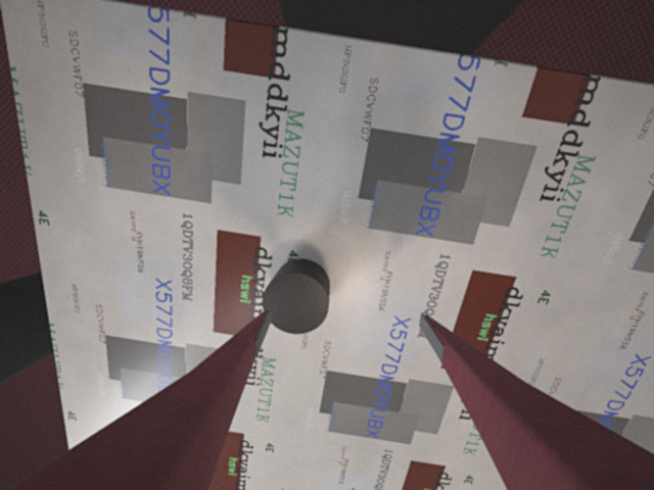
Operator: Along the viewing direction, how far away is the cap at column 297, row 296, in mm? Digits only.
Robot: 142
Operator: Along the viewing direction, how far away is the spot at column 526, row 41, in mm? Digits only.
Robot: 683
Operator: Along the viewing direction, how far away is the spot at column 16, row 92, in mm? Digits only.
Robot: 148
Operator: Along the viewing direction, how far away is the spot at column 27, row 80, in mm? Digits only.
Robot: 146
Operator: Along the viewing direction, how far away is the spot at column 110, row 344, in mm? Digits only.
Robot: 191
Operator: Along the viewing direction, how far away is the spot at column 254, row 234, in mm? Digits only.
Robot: 164
